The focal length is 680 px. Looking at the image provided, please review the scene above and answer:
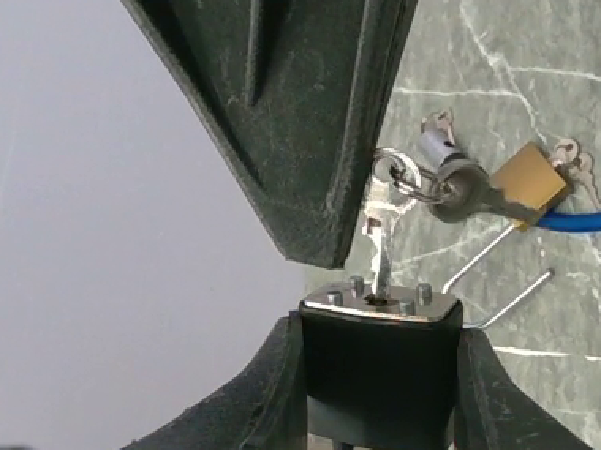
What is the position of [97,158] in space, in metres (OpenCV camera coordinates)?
(-0.181, -0.060, 0.672)

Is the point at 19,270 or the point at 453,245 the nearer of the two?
the point at 453,245

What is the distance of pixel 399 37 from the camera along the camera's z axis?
139mm

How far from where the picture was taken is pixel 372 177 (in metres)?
0.14

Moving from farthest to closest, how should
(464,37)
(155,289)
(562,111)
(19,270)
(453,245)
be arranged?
(155,289), (19,270), (464,37), (453,245), (562,111)

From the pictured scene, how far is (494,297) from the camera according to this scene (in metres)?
0.49

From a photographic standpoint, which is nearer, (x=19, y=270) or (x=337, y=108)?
(x=337, y=108)

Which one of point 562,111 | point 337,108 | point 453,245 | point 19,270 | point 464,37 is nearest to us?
point 337,108

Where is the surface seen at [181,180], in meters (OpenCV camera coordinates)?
(-0.113, -0.043, 0.707)

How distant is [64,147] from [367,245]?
0.940 feet

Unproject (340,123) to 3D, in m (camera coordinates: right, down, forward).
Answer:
(0.008, -0.020, 0.135)

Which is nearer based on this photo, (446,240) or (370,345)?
(370,345)

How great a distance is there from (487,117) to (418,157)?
0.297ft

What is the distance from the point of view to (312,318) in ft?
0.47

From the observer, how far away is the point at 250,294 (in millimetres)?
732

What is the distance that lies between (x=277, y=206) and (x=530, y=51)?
425 mm

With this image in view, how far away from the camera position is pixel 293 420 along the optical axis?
3.59 inches

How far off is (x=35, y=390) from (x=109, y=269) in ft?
0.40

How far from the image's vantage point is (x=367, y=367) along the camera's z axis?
138 millimetres

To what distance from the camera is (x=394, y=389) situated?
13.7 centimetres

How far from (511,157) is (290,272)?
33.5 cm

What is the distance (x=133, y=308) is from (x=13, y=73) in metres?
0.23

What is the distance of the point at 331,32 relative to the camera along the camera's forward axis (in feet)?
0.43
